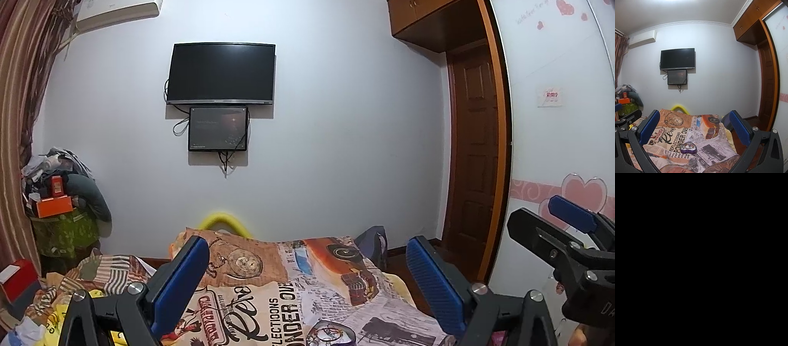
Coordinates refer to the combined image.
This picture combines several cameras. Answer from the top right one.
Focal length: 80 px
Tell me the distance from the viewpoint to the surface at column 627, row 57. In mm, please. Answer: 1457mm
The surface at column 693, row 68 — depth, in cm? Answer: 165.3cm
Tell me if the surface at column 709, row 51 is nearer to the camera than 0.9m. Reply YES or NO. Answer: NO
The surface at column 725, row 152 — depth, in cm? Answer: 35.4cm
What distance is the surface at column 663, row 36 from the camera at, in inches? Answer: 61.4in
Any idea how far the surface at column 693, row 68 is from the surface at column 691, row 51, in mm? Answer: 373mm
